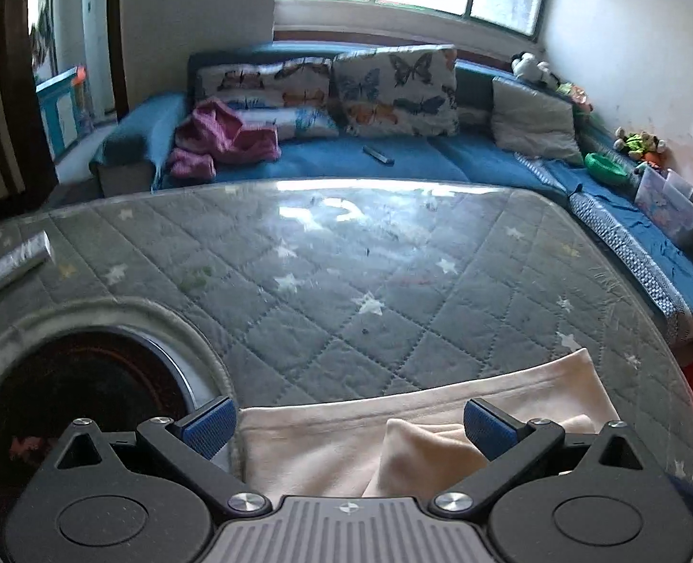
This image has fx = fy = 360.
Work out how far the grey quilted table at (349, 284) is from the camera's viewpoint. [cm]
about 31.7 centimetres

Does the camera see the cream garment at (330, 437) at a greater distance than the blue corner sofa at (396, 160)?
no

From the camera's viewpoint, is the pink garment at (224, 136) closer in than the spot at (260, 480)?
no

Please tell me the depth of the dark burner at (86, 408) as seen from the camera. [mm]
about 203 millimetres

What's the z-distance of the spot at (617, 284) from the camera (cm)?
about 36.8 centimetres

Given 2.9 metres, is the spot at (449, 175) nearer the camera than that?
yes

